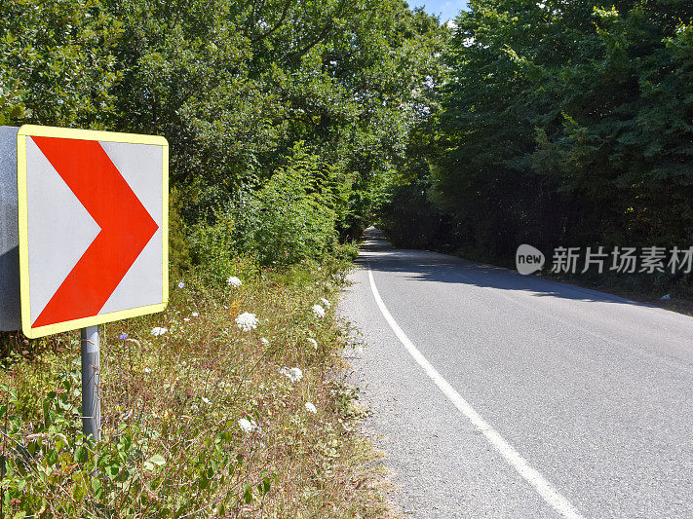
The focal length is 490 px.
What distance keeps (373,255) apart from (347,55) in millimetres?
15328

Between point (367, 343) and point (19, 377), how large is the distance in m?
4.34

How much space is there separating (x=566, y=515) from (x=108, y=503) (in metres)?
2.52

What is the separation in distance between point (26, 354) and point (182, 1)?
9.26m

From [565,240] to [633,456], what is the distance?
60.6ft

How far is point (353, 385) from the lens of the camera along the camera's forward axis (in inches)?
203

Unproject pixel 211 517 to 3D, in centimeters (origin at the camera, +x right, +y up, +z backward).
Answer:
(-63, -120, -227)

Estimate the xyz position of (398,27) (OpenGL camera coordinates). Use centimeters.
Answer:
(254, 1142, -2418)

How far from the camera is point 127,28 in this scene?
9695 mm

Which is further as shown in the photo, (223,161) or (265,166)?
(265,166)

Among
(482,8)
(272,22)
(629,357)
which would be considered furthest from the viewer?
(482,8)

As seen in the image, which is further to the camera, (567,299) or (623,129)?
(623,129)

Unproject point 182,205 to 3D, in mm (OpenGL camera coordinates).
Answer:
(-2746, 898, -8202)

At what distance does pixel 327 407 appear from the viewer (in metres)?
4.21

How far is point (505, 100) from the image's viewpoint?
2185cm

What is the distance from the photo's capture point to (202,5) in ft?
35.5

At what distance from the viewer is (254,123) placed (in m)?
10.6

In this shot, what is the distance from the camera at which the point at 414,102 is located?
2197cm

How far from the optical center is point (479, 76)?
22.3m

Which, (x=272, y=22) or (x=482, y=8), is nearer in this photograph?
(x=272, y=22)

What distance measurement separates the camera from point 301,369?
4.82 meters

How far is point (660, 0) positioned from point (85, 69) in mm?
14656

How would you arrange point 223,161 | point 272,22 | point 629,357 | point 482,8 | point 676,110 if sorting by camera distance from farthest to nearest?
point 482,8 > point 272,22 > point 676,110 > point 223,161 > point 629,357
